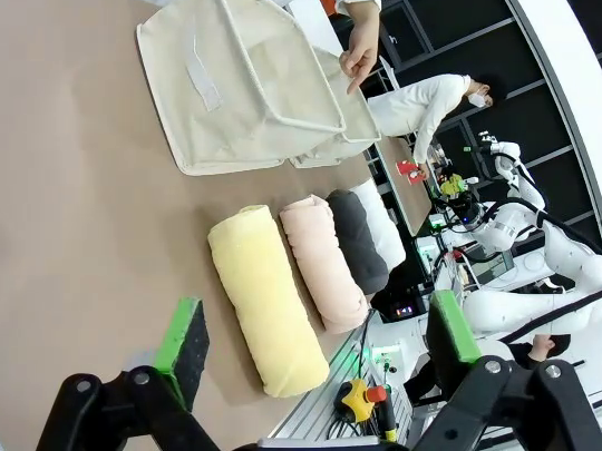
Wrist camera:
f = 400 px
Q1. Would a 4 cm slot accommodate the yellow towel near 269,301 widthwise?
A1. No

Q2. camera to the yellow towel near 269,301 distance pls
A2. 42.4 cm

